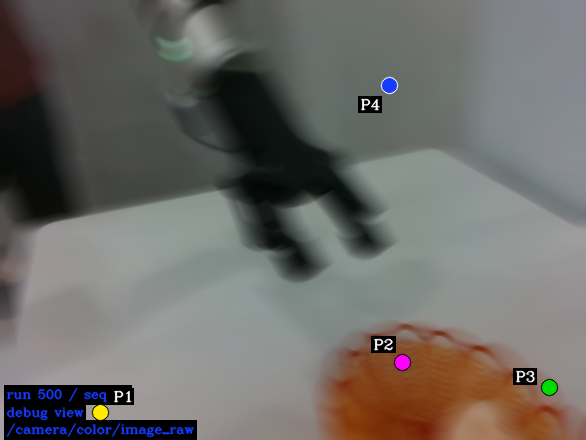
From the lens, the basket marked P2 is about 39 centimetres away.
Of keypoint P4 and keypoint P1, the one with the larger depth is keypoint P4.
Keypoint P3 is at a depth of 44 centimetres.
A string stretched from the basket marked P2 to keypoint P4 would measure 100 centimetres.
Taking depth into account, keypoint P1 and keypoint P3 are 35 centimetres apart.
